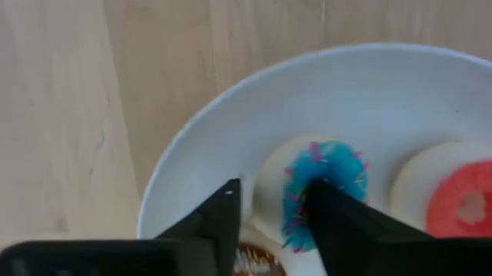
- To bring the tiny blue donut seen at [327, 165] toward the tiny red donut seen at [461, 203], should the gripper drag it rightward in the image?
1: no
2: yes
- 2: yes
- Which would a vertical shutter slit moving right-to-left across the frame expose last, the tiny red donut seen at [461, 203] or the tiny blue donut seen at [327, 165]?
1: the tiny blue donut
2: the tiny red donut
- 1: the tiny blue donut
